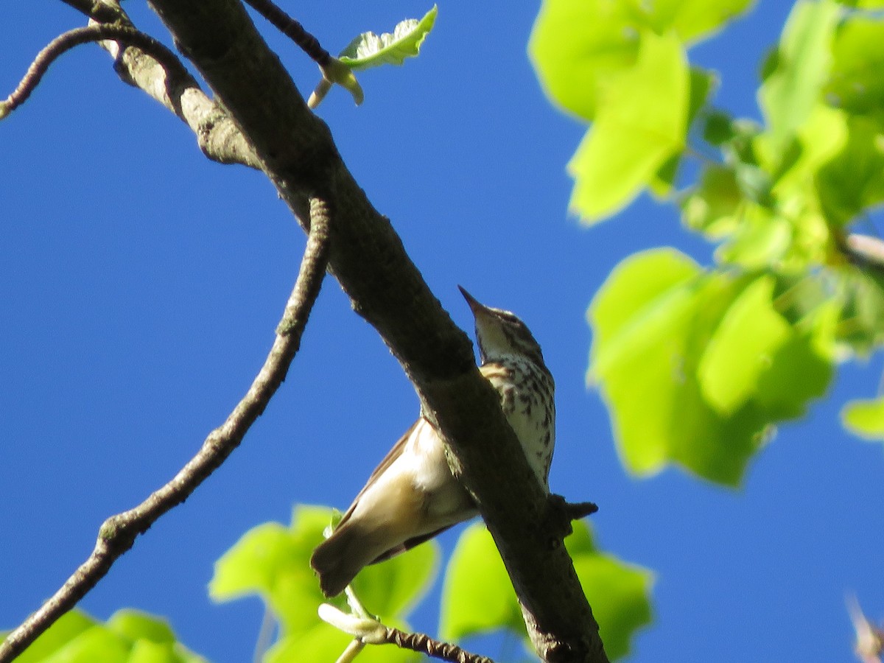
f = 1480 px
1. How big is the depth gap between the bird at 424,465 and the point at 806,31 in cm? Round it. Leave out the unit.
25
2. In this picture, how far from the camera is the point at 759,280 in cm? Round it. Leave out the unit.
34
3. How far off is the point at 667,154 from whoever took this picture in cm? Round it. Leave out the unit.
34
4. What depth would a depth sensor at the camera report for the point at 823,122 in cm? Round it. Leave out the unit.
33
